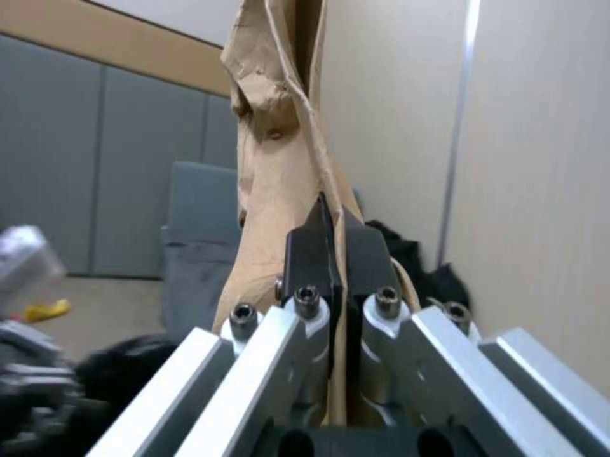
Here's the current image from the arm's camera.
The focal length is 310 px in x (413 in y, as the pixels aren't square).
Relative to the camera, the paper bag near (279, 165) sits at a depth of 16.8 centimeters.
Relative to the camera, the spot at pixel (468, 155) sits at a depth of 93.5 centimeters.
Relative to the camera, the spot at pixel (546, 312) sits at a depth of 73.0 centimeters.
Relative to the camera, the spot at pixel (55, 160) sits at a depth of 155.5 centimeters.
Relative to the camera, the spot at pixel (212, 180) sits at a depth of 170.1 centimeters.
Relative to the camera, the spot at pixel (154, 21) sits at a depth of 166.4 centimeters.
